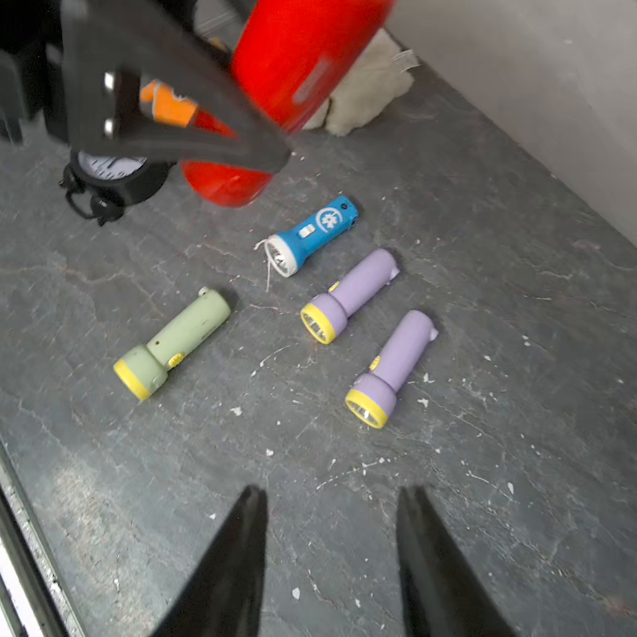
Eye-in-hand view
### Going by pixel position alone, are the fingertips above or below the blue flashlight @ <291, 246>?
below

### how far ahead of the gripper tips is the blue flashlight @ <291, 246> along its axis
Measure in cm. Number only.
36.0

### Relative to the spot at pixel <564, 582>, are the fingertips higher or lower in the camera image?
higher

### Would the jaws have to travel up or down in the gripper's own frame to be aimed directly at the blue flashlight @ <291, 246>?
down

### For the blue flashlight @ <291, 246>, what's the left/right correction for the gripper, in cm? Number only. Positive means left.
+5.5

